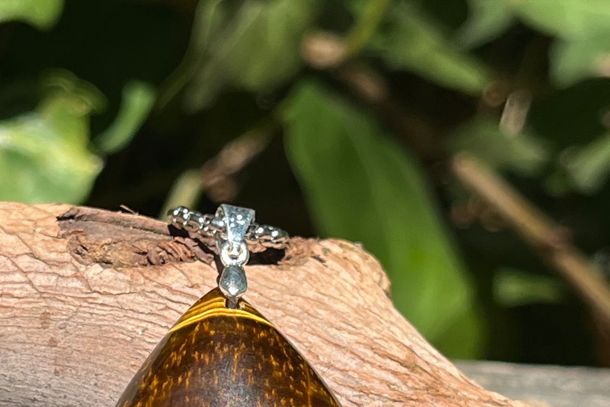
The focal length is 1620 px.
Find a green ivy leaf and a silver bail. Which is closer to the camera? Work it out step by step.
Green ivy leaf: pixel (380, 213), depth ≈ 21.7 cm
Silver bail: pixel (234, 250), depth ≈ 16.4 cm
Comparison: 16.4 < 21.7
Closer to the camera: silver bail
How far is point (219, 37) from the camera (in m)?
0.21
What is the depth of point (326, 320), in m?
0.17
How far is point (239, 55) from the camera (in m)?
0.22
